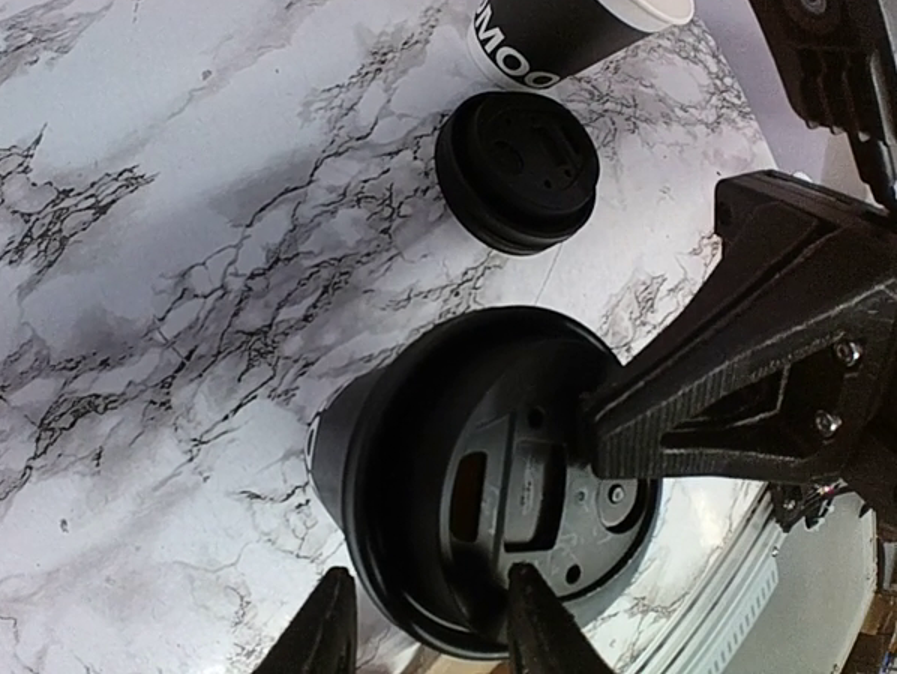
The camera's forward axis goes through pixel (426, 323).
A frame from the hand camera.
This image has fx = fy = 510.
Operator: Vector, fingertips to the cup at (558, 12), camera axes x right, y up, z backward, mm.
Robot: (62, 200, -110)
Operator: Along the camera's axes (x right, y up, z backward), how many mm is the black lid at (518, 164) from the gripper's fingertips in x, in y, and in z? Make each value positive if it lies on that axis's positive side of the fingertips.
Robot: (43, 130, -141)
